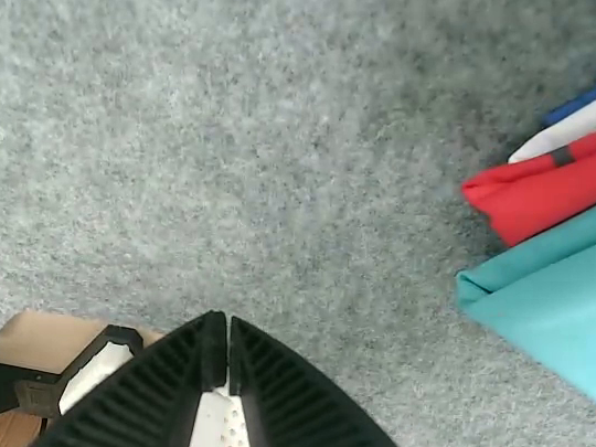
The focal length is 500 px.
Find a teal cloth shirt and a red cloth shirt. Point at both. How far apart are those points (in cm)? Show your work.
Teal cloth shirt: at (539, 293), depth ~ 14.2 cm
Red cloth shirt: at (529, 195), depth ~ 13.7 cm
Offset in the image plane ~ 2.8 cm
Depth offset = 14.2 - 13.7 = 0.5 cm
Straight-line distance = sqrt(offset in the image plane**2 + depth offset**2) = sqrt(2.8**2 + 0.5**2) = 2.8 cm
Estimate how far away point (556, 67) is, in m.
0.136
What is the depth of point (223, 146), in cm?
16.3
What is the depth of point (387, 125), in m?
0.152
